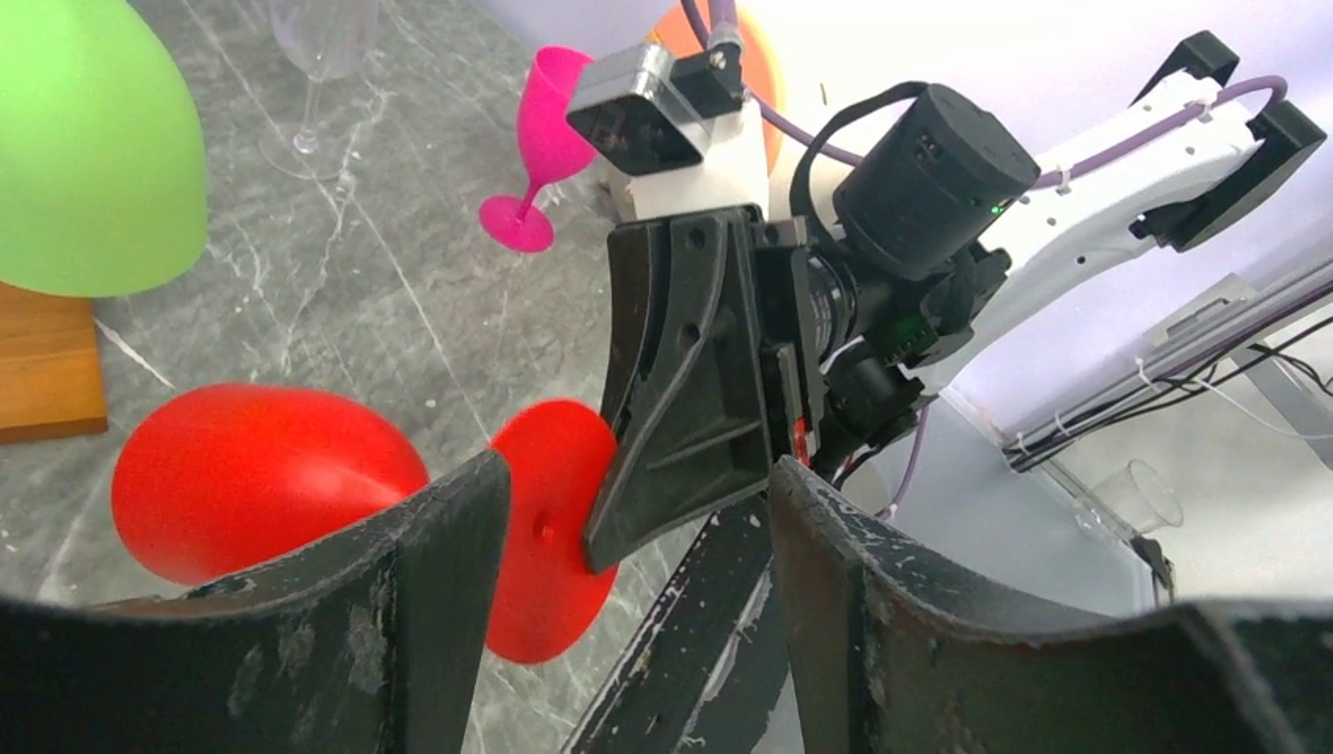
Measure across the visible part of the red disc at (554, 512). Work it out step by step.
Physical size ≈ 7.6 cm
Opposite edges: (550, 658), (558, 400)
Size in the image = sqrt((558 - 550)^2 + (658 - 400)^2) = 258 px
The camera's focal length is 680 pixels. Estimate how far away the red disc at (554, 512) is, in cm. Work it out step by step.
Depth = focal length * physical size / size in the image = 680 * 7.6 / 258 = 20.0 cm
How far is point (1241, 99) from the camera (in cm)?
39.5
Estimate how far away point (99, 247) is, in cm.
24.1
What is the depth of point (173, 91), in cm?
23.6
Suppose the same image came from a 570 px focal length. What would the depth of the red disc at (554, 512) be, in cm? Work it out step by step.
Depth = focal length * physical size / size in the image = 570 * 7.6 / 258 = 16.8 cm
